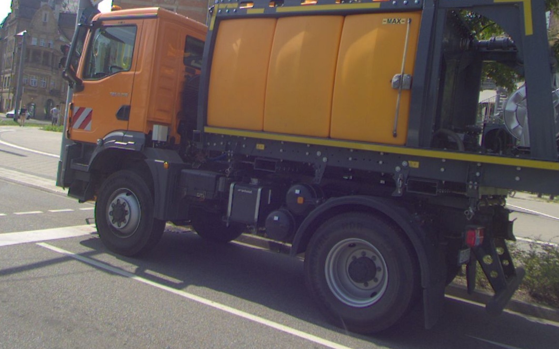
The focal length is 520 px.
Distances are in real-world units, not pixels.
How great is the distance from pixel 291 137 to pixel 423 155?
128 centimetres

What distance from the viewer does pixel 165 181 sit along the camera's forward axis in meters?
5.83

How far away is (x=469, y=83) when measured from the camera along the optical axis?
6398mm

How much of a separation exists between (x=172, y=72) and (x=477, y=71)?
374 centimetres

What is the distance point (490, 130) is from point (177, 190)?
3738mm

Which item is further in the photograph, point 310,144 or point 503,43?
point 503,43

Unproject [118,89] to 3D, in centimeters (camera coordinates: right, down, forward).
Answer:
(-204, -103, 639)

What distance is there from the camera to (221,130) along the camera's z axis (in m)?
5.51

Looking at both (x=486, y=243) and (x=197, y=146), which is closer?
(x=486, y=243)

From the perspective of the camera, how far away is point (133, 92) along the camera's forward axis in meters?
6.26

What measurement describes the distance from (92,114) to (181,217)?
188 centimetres

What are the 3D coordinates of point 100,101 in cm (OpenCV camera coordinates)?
(-231, -91, 652)

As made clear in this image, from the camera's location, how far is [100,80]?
21.4 ft

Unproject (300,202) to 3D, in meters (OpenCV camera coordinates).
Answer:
(0.19, 0.26, 5.11)

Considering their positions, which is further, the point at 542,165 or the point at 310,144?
the point at 310,144

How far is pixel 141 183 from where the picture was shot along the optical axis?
6134mm

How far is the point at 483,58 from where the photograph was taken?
20.9ft

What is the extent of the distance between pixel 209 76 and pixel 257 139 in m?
0.92

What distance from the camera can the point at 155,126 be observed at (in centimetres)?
614

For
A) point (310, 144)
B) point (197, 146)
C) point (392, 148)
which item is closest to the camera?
point (392, 148)

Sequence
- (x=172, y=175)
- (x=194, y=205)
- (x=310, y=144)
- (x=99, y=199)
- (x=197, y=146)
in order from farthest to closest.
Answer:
(x=99, y=199) > (x=197, y=146) > (x=194, y=205) > (x=172, y=175) > (x=310, y=144)

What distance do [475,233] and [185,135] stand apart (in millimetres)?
3767

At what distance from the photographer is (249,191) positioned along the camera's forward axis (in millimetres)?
5598
